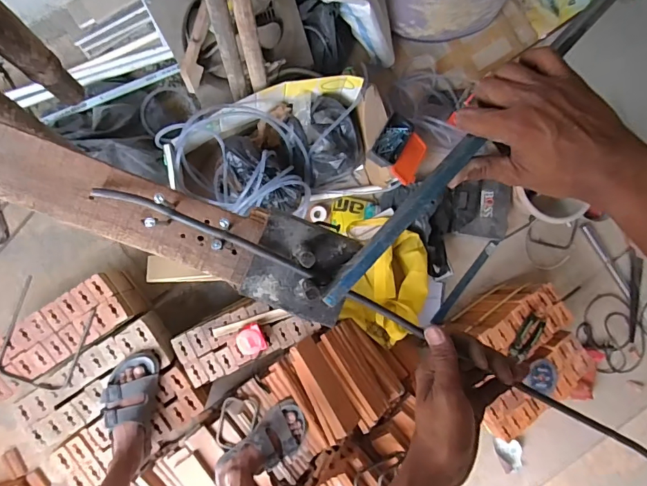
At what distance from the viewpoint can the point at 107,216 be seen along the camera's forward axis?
35.8 centimetres

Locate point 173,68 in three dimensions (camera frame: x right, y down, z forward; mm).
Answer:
(-444, -516, 1262)

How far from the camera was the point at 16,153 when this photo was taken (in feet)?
1.124

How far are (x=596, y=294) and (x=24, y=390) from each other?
5.496 feet

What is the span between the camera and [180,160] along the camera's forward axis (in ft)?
3.427

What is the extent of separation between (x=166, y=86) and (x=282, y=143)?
1.302 feet

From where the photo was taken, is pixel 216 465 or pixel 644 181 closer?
pixel 644 181

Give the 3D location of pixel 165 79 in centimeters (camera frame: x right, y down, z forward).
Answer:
(-46.6, -48.2, 126.1)

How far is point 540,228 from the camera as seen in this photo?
1.440 meters

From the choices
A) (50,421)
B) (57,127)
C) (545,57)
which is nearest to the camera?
(545,57)

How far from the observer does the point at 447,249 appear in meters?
1.433

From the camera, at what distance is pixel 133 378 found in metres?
0.994

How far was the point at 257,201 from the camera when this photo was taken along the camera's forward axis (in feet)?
3.634

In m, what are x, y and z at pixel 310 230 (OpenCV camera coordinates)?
(-0.012, -0.011, 0.377)

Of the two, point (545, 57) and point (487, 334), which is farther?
point (487, 334)

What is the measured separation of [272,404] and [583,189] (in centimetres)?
94.6

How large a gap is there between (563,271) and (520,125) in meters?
1.315

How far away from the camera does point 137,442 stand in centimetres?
95.5

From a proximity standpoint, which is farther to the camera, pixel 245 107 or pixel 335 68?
pixel 335 68

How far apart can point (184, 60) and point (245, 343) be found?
740mm

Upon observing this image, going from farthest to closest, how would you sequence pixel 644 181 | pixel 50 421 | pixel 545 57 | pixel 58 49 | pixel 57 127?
pixel 58 49 > pixel 57 127 > pixel 50 421 > pixel 545 57 > pixel 644 181

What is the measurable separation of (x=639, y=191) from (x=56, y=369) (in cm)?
113.6

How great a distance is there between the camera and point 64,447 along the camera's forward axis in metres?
0.999
